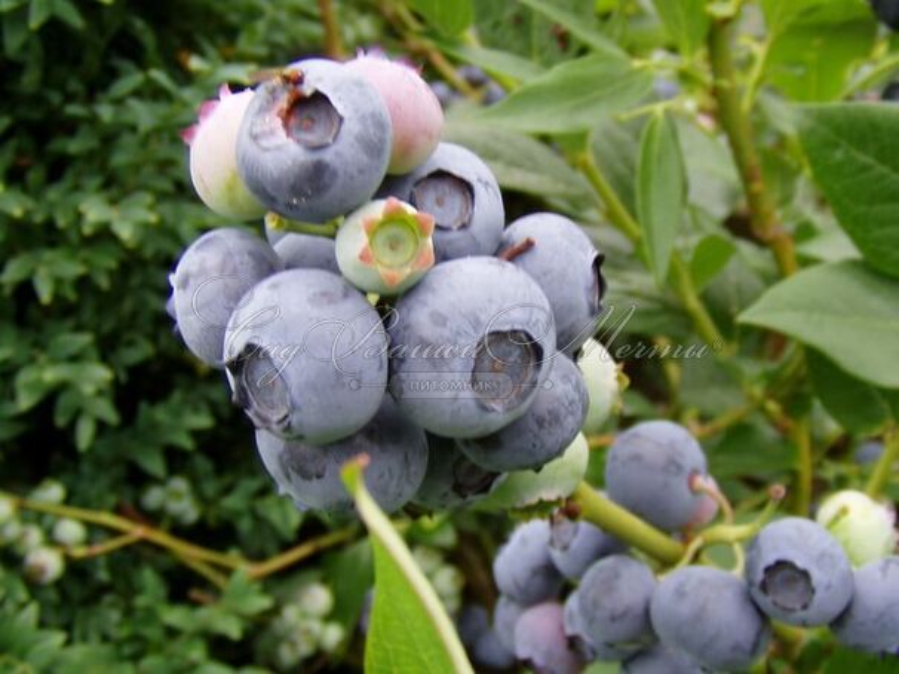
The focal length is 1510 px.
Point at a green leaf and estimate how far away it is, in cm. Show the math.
Location: (573, 95)
Edge pixels: (482, 118), (650, 74)
Apparent span = sqrt((650 - 482)^2 + (118 - 74)^2) = 174 px
True span: about 2.8 cm
Depth = focal length * true span / apparent span = 1510 * 2.8 / 174 = 24.3 cm
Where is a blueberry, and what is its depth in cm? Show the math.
Location: (307, 357)
Edge pixels: (276, 273), (337, 438)
Apparent span = sqrt((337 - 276)^2 + (438 - 273)^2) = 176 px
True span: about 1.7 cm
Depth = focal length * true span / apparent span = 1510 * 1.7 / 176 = 14.6 cm
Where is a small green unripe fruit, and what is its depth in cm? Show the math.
Location: (221, 156)
Edge pixels: (220, 89), (227, 217)
Apparent span = sqrt((227 - 220)^2 + (217 - 89)^2) = 128 px
True span: about 1.3 cm
Depth = focal length * true span / apparent span = 1510 * 1.3 / 128 = 15.3 cm
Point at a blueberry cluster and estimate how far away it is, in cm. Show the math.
Location: (379, 291)
Edge pixels: (227, 91), (512, 469)
Apparent span = sqrt((512 - 227)^2 + (469 - 91)^2) = 473 px
True span: about 4.6 cm
Depth = focal length * true span / apparent span = 1510 * 4.6 / 473 = 14.7 cm
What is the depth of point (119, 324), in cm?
29.0
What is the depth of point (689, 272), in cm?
29.2
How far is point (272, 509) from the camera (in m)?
0.296
